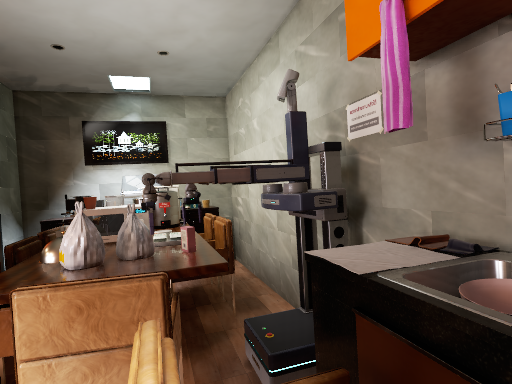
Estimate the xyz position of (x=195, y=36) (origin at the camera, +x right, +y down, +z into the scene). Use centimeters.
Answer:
(-54.3, -139.6, 280.2)

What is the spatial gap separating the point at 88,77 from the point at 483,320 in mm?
4161

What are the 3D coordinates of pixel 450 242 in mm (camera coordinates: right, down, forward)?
(702, 182, 1127)

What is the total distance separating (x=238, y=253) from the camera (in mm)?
4610

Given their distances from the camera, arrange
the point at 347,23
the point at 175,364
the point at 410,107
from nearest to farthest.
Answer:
the point at 175,364 → the point at 410,107 → the point at 347,23

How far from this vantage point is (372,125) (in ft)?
5.435

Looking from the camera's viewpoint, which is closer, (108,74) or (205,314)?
(205,314)

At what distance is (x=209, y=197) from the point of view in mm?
4654

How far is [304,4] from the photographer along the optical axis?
7.437 ft

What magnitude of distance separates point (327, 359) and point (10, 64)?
3.888 m

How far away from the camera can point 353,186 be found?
6.070 ft

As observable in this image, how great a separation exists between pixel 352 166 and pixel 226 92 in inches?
123.10

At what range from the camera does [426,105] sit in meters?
1.328

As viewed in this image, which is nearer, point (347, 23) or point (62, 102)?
point (347, 23)

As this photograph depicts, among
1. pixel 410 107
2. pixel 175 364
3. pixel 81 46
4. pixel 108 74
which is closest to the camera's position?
pixel 175 364

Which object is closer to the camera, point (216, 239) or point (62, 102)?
point (216, 239)

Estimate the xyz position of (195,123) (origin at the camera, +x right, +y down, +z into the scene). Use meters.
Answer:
(-0.889, -1.007, 4.589)

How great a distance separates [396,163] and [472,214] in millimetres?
431

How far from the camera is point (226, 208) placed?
473.5 cm

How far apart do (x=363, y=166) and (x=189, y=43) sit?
2112 mm

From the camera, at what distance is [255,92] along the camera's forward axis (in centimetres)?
342.0

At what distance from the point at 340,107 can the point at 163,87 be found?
2.942 m

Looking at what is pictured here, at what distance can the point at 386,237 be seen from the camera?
5.287 ft
